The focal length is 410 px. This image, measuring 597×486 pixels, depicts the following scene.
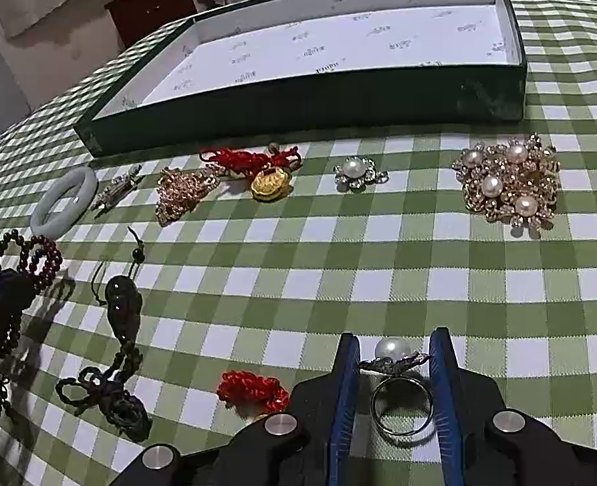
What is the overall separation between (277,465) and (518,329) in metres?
0.096

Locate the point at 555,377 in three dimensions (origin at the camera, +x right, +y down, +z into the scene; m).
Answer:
(0.080, 0.044, 0.107)

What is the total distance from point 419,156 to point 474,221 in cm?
5.1

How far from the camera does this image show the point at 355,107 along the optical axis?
21.3 centimetres

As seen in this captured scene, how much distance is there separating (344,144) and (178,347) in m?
0.134

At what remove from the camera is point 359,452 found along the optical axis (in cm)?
11.6

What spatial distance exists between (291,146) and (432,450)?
17.6 cm

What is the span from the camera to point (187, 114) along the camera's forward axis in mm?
252

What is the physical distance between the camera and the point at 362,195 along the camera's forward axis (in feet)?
0.615

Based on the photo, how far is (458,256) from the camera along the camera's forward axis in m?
0.150

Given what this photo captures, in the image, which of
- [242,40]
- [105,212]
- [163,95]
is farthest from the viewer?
[242,40]

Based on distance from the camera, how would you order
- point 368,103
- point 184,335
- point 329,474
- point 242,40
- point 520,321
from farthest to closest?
1. point 242,40
2. point 368,103
3. point 184,335
4. point 520,321
5. point 329,474

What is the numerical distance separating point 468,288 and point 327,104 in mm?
130

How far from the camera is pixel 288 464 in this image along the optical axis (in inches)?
2.81

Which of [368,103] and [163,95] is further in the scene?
[163,95]

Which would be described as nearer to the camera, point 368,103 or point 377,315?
point 377,315

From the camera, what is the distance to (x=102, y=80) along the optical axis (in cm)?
50.0

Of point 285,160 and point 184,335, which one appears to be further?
point 285,160

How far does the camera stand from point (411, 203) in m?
0.175

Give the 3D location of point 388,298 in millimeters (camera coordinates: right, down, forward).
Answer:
(33, 21, 149)

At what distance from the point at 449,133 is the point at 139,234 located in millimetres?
181

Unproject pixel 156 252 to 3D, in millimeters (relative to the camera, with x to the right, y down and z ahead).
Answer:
(-77, 5, 211)

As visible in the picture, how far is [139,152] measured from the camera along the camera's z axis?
29.5 centimetres
